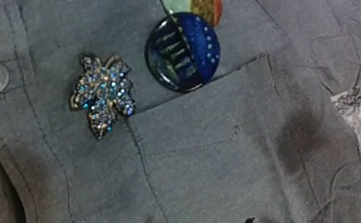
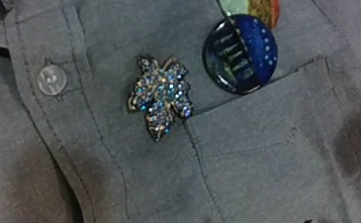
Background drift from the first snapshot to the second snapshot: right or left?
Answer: Right
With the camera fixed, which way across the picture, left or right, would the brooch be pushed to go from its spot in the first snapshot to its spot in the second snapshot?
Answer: Right
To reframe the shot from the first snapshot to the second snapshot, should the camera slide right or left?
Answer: Left
